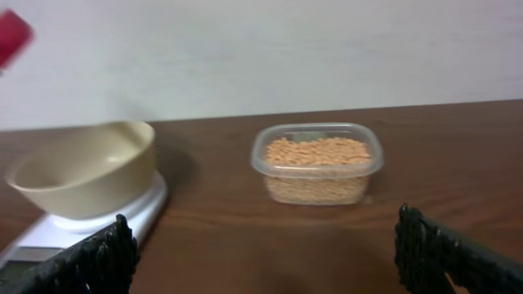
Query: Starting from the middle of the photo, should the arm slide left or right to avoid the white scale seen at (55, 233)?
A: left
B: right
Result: B: right
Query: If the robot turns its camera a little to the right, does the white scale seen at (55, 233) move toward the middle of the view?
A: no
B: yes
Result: A: no
